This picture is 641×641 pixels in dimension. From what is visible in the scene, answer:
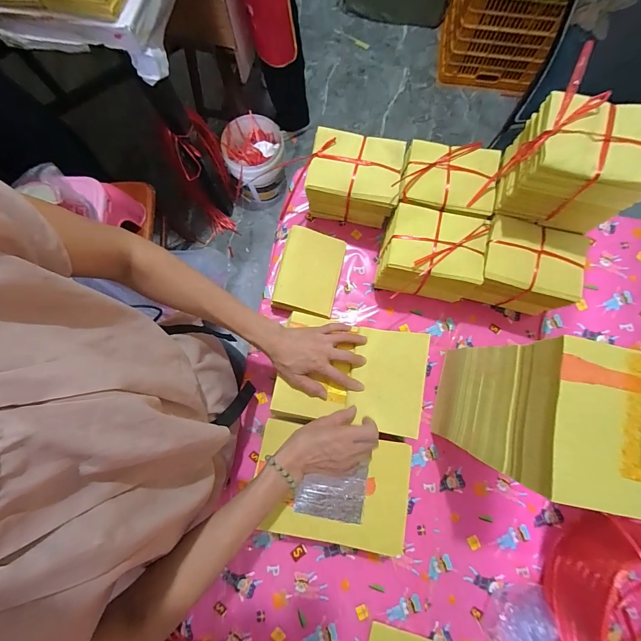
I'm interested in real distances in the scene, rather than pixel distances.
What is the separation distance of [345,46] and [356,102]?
0.313 m

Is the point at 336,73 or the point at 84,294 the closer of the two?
the point at 84,294

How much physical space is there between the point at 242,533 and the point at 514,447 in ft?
1.114

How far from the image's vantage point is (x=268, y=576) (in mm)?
555

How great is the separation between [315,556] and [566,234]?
0.707m

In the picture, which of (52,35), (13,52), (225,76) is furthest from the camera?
(225,76)

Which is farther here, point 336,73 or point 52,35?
point 336,73

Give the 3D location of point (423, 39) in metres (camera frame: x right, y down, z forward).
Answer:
(0.514, -1.405, 1.592)

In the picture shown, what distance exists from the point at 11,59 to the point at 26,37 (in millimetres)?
664

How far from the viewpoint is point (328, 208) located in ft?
2.112

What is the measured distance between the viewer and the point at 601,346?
0.328 metres

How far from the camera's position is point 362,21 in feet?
5.371

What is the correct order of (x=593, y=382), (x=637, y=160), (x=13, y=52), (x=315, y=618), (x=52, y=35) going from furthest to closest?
(x=13, y=52) → (x=52, y=35) → (x=315, y=618) → (x=637, y=160) → (x=593, y=382)

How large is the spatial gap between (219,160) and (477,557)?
4.701 feet

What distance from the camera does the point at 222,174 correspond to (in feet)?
4.326

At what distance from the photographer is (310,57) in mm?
1588

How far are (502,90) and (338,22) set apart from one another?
3.002ft

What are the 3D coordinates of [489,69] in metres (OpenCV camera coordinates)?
(0.777, -1.159, 1.468)

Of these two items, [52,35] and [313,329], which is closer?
[313,329]

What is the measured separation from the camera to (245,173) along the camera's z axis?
4.192ft

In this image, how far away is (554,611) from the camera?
0.517 metres

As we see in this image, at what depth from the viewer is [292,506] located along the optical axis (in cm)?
48.3

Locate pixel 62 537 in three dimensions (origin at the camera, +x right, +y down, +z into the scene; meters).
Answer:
(-0.155, 0.130, 0.191)
